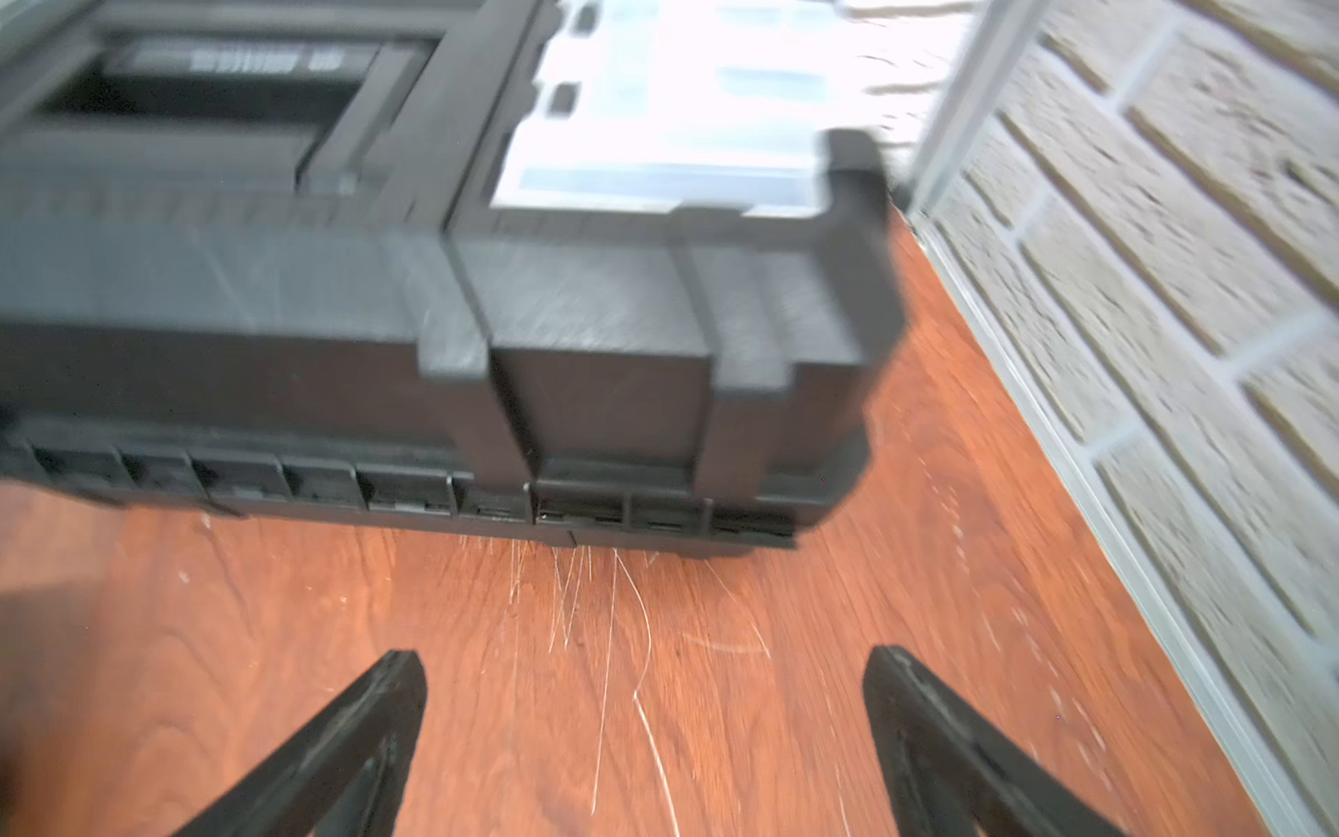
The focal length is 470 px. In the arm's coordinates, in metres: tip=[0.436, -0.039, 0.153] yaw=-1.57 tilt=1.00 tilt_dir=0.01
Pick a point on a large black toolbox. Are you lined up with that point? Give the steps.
Large black toolbox: at (508, 290)
Where the gripper would land, going straight down: (660, 702)
Offset right in the picture ≈ -0.038 m
Offset up in the picture ≈ 0.079 m
Picture right, in the arm's axes = (cos(yaw), sin(yaw)) = (cos(-1.57), sin(-1.57)) = (0.001, -1.000)
Picture up, in the arm's axes = (-sin(yaw), cos(yaw)) = (1.000, 0.001)
Move = offset right × picture right + offset up × picture up = -0.038 × (0.001, -1.000) + 0.079 × (1.000, 0.001) = (0.079, 0.038) m
Goal = tip + move = (0.436, -0.039) + (0.079, 0.038) = (0.515, -0.001) m
Length of the move = √(0.079² + 0.038²) = 0.088 m
Lined up (within 0.02 m)? 0.088 ≥ 0.02, so no
